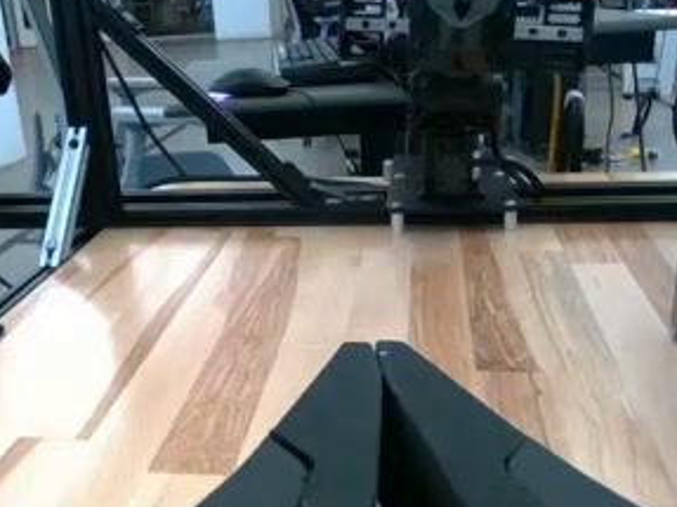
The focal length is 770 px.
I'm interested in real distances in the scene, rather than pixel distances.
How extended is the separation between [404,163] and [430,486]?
2.597 ft

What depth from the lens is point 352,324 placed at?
1.847 ft

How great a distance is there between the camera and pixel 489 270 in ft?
2.132

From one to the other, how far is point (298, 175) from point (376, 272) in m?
0.164

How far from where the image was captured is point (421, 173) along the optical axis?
822 millimetres

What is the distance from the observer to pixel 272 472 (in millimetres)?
67

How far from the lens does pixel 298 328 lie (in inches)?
21.96

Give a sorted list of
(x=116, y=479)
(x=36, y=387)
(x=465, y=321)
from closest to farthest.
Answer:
1. (x=116, y=479)
2. (x=36, y=387)
3. (x=465, y=321)

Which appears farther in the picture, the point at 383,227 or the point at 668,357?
the point at 383,227

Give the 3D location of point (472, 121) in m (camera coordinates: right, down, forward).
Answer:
(0.127, -0.126, 0.732)

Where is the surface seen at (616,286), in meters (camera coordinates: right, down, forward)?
(0.215, 0.025, 0.603)

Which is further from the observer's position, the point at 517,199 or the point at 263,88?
the point at 263,88

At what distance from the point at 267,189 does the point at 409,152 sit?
15.5 cm

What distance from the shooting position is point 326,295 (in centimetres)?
61.1

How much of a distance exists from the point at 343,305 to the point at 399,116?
0.591 m

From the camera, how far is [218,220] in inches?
31.00

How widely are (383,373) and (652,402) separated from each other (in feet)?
1.335

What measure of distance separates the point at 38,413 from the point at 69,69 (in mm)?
397

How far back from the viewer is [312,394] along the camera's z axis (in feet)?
0.285

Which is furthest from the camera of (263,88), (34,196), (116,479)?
(263,88)

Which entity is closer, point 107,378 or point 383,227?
point 107,378

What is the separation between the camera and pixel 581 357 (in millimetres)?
502

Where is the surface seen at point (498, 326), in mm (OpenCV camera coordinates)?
(113, 52, 550)
